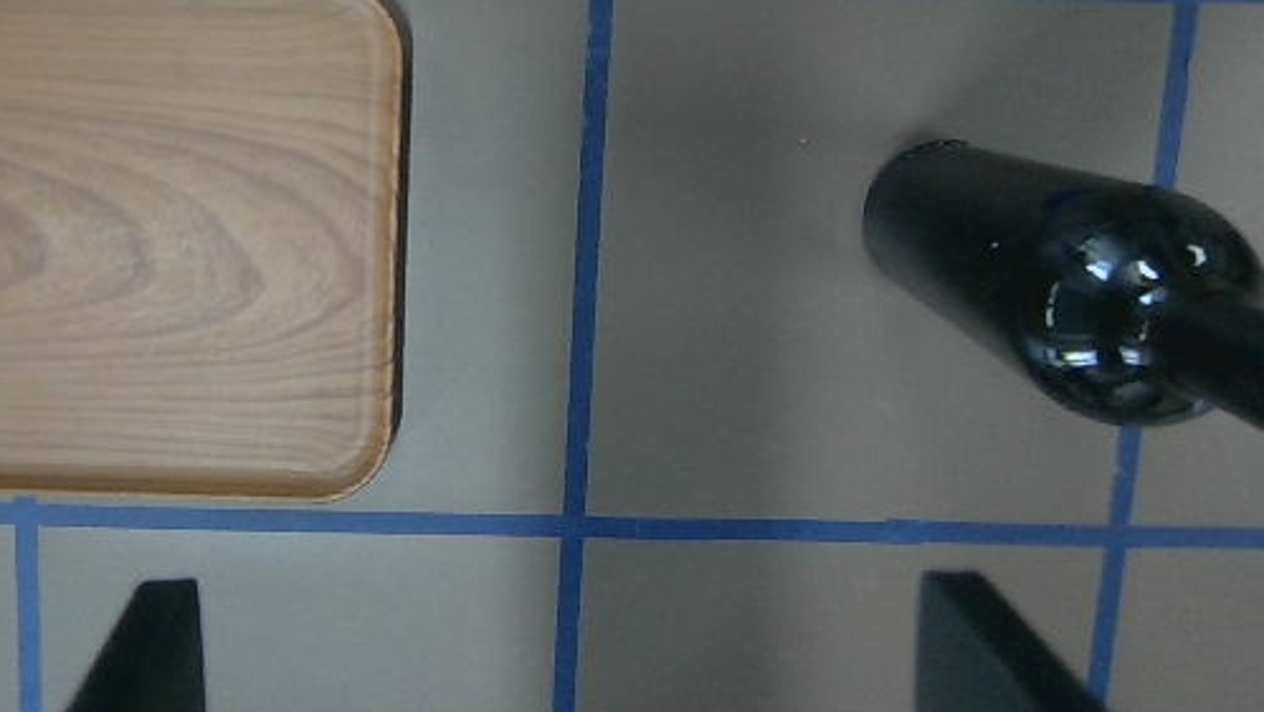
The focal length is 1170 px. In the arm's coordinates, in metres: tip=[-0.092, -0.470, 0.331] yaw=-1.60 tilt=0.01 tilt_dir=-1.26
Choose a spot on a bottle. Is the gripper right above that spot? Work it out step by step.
Bottle: pixel (1115, 287)
Where the gripper would land: (491, 230)
Gap right in the picture ≈ 0.174 m
Gap up in the picture ≈ 0.004 m
Picture right, in the arm's axes = (cos(yaw), sin(yaw)) = (cos(-1.60), sin(-1.60)) = (-0.029, -1.000)
Picture up, in the arm's axes = (-sin(yaw), cos(yaw)) = (1.000, -0.029)
Move = gap right * picture right + gap up * picture up = 0.174 * (-0.029, -1.000) + 0.004 * (1.000, -0.029) = (-0.001, -0.174) m
Target = tip + move = (-0.092, -0.470) + (-0.001, -0.174) = (-0.093, -0.644) m
Distance to move = sqrt((-0.001)^2 + (-0.174)^2) = 0.174 m
Lined up (within 0.02 m)? 0.174 >= 0.02, so no
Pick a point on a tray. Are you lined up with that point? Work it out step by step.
Tray: pixel (11, 229)
Where the gripper would land: (491, 230)
Gap right in the picture ≈ -0.204 m
Gap up in the picture ≈ 0.006 m
Picture right, in the arm's axes = (cos(yaw), sin(yaw)) = (cos(-1.60), sin(-1.60)) = (-0.029, -1.000)
Picture up, in the arm's axes = (-sin(yaw), cos(yaw)) = (1.000, -0.029)
Move = gap right * picture right + gap up * picture up = -0.204 * (-0.029, -1.000) + 0.006 * (1.000, -0.029) = (0.012, 0.204) m
Target = tip + move = (-0.092, -0.470) + (0.012, 0.204) = (-0.080, -0.266) m
Distance to move = sqrt(0.012^2 + 0.204^2) = 0.204 m
Lined up (within 0.02 m)? 0.204 >= 0.02, so no
